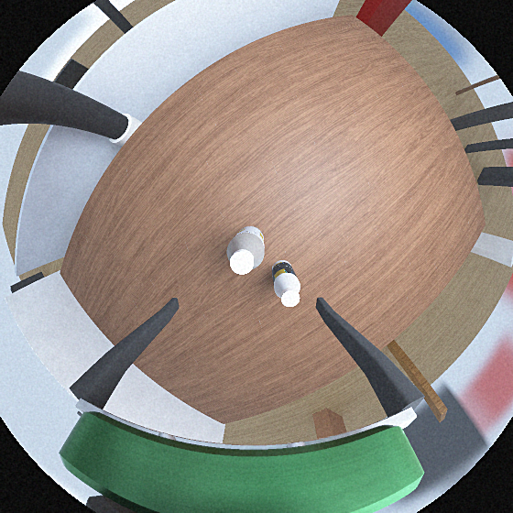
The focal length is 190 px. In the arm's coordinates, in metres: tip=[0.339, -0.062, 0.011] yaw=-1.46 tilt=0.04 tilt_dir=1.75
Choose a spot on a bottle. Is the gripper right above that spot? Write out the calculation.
Bottle: pixel (247, 243)
Where the gripper would land: (252, 264)
Gap right in the picture ≈ -0.009 m
Gap up in the picture ≈ 0.021 m
Picture right, in the arm's axes = (cos(yaw), sin(yaw)) = (cos(-1.46), sin(-1.46)) = (0.111, -0.994)
Picture up, in the arm's axes = (-sin(yaw), cos(yaw)) = (0.994, 0.111)
Move = gap right × picture right + gap up × picture up = -0.009 × (0.111, -0.994) + 0.021 × (0.994, 0.111) = (0.020, 0.011) m
Goal = tip + move = (0.339, -0.062) + (0.020, 0.011) = (0.359, -0.051) m
Length of the move = √(0.020² + 0.011²) = 0.023 m
Lined up (within 0.02 m)? 0.023 ≥ 0.02, so no
